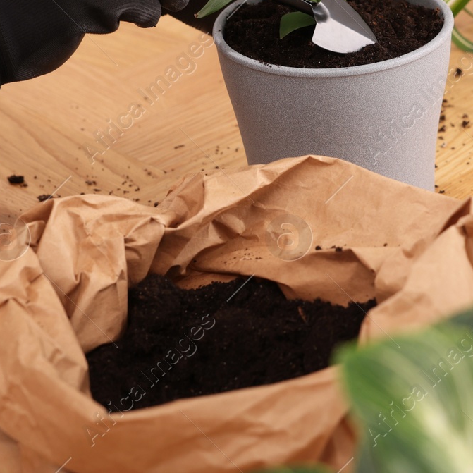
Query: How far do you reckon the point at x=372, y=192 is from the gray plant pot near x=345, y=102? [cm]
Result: About 8.8 centimeters
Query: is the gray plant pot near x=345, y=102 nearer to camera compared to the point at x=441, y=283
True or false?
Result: False
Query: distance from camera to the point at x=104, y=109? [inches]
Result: About 40.6 inches
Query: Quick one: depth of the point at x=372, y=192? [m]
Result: About 0.755 meters
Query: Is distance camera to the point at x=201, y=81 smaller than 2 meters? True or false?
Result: True
